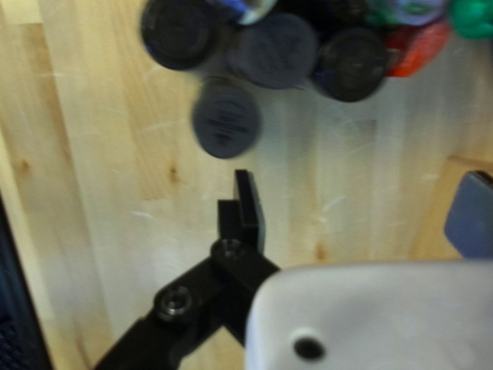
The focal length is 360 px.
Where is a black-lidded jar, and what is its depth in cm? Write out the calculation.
Pixel: (273, 46)
Endpoints: (237, 32), (313, 66)
Size in pixels = sqrt((313 - 237)**2 + (66 - 32)**2) = 83 px
True size ~ 4.8 cm
Depth = focal length * true size / size in pixels = 360 * 4.8 / 83 = 20.8 cm
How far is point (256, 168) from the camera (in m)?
0.34
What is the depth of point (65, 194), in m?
0.34
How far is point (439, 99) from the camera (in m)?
0.33
